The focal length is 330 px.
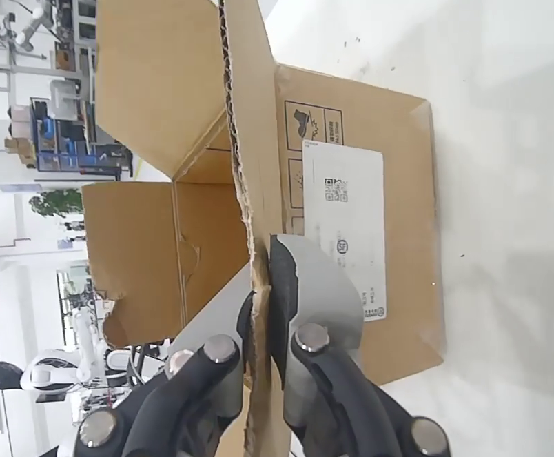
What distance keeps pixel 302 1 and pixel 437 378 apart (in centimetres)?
47.3

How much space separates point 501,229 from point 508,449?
0.576ft

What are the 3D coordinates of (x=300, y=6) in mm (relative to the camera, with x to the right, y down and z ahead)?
(28, -288, 449)

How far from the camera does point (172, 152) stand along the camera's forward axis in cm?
41.5

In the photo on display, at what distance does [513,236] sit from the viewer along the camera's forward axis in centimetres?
24.2

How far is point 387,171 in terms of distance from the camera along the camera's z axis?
0.253 meters

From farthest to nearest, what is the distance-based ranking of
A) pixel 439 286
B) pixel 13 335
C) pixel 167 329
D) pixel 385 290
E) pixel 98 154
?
pixel 13 335, pixel 98 154, pixel 167 329, pixel 439 286, pixel 385 290

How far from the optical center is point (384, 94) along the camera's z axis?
0.256 m

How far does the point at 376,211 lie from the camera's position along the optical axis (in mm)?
242

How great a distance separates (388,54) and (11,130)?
7138 mm

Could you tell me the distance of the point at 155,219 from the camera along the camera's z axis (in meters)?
0.460

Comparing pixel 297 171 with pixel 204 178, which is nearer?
pixel 297 171

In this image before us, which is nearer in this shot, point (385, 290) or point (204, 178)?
point (385, 290)

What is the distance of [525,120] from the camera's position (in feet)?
0.764

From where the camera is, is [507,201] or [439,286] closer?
[507,201]

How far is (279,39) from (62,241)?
7.924m

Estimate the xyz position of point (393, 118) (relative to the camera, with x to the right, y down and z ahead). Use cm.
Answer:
(8.7, -8.4, 26.1)

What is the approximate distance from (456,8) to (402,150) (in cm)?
12.5

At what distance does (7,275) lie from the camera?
6600 mm

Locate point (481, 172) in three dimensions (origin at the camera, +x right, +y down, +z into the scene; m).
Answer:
(0.158, -0.044, 0.261)

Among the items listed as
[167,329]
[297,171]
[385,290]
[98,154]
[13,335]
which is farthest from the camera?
[13,335]

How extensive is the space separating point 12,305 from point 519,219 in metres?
8.746

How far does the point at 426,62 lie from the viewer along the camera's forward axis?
0.298 m
